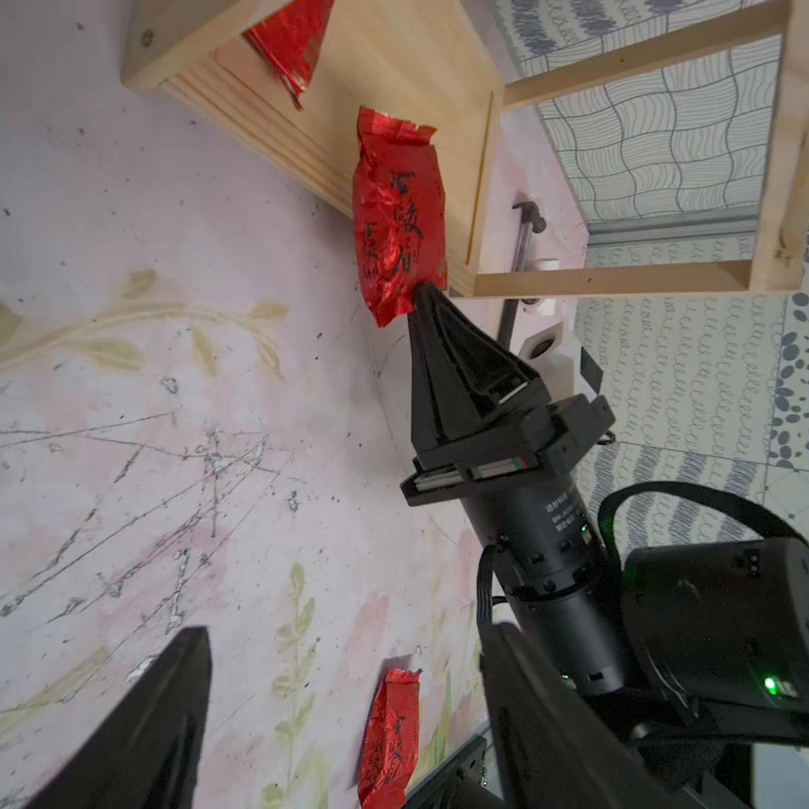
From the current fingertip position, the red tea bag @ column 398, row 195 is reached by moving 2.5cm right, 7.0cm up and 17.2cm forward.
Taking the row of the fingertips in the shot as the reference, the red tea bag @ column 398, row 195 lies above it.
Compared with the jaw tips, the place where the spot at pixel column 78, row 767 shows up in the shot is lower.
